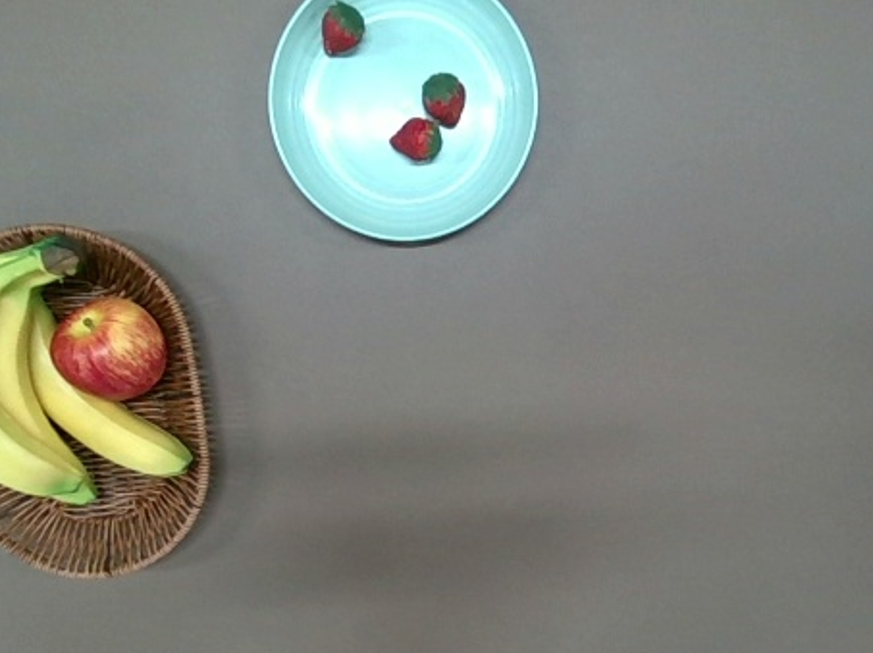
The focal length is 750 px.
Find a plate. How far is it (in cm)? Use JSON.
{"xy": [430, 20], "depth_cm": 55.5}
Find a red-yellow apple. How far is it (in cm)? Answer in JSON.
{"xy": [110, 351], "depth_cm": 52.9}
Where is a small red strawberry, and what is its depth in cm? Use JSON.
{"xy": [342, 20], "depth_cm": 52.9}
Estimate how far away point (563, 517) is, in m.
0.635
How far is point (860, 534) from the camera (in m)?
0.645
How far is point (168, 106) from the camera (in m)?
0.567
